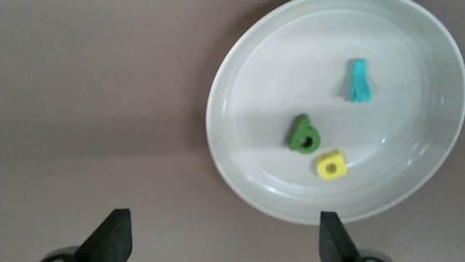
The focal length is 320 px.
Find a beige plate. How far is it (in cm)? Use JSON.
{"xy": [338, 104], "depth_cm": 26.1}
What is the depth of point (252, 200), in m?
0.273
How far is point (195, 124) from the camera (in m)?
0.268
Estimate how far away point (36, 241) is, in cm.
31.3
